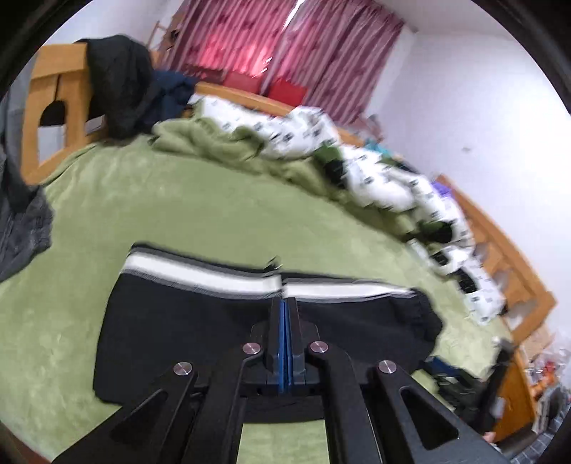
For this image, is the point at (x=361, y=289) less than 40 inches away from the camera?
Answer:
Yes
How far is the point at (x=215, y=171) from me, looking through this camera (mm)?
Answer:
Around 674 millimetres
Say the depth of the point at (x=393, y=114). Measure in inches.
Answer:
Around 75.9 inches
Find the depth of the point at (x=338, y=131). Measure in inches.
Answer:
Around 39.7 inches
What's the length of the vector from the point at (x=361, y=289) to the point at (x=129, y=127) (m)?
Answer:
Around 0.890 metres
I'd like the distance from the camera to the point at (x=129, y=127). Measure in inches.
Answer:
Around 21.6 inches
